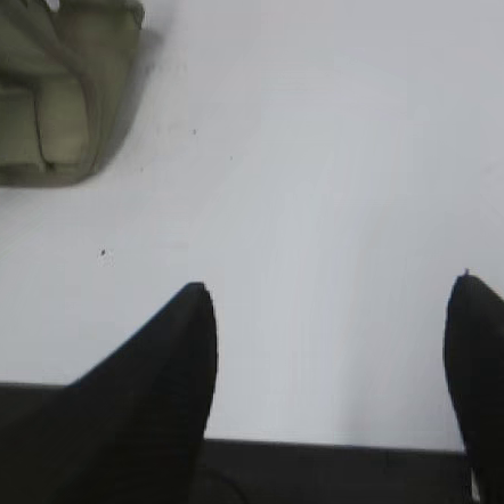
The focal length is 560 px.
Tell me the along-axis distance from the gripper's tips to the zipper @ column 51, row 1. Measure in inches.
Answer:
8.9 inches.
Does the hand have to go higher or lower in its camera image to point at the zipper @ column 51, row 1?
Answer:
Up.
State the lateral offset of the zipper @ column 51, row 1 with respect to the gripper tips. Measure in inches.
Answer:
Left: 5.7 inches.
